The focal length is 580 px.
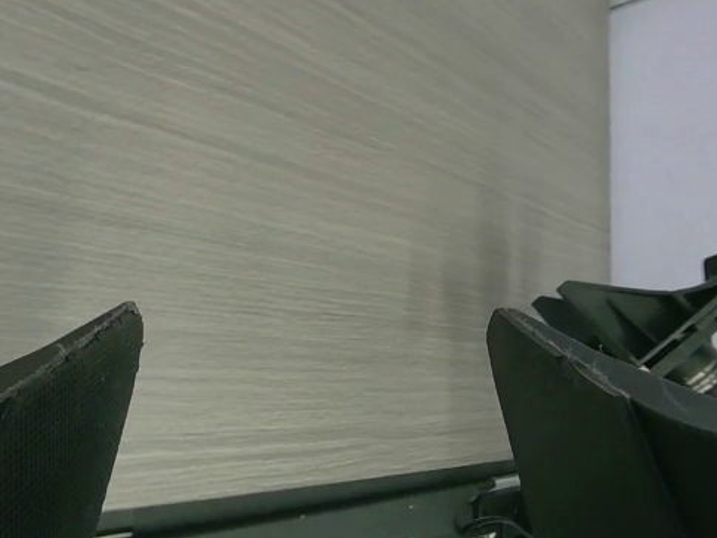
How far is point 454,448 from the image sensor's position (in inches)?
21.69

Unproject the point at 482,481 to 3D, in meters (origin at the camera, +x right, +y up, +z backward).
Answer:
(0.122, -0.208, -0.583)

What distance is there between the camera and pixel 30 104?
0.30 meters

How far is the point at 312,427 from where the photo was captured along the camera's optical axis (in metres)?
0.43

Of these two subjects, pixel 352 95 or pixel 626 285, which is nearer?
pixel 352 95

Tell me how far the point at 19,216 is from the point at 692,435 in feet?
1.03

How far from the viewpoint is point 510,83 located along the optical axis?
662 millimetres

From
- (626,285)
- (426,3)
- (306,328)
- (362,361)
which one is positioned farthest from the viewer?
(626,285)

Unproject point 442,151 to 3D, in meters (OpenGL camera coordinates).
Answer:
(0.081, 0.114, -0.561)

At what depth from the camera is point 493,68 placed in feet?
2.09

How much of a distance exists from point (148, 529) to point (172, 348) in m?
0.10

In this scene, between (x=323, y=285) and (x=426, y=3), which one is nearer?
(x=323, y=285)

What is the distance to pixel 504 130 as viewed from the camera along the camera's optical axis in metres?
0.65

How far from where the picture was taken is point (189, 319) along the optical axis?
0.36 meters

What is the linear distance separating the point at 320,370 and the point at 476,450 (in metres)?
0.22

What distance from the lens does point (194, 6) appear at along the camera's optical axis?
37.1cm

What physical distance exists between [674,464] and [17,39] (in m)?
0.34

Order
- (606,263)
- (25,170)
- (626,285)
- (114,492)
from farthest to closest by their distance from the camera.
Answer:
(626,285), (606,263), (114,492), (25,170)

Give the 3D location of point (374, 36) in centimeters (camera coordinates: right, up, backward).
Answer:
(1.4, 20.3, -49.8)

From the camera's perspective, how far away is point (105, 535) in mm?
320

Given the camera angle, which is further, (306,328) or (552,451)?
(306,328)

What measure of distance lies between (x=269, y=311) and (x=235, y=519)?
0.452 feet

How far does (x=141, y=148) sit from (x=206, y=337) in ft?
0.41
